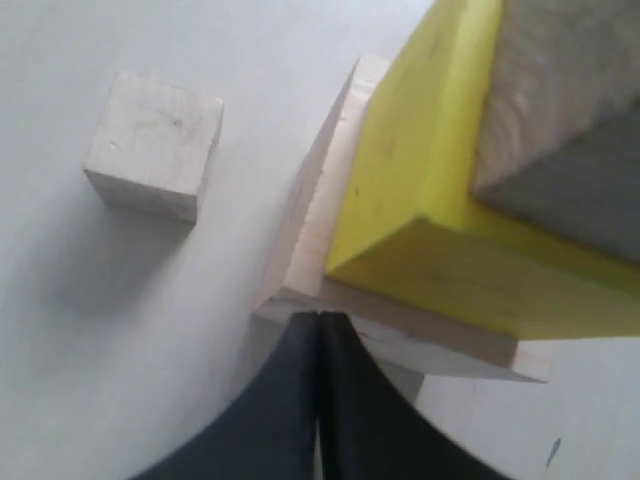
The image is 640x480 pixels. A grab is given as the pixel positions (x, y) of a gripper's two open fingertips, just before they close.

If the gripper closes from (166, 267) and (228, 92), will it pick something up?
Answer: Yes

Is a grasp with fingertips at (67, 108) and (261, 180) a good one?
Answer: Yes

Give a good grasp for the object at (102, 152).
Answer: [[82, 141], [236, 183]]

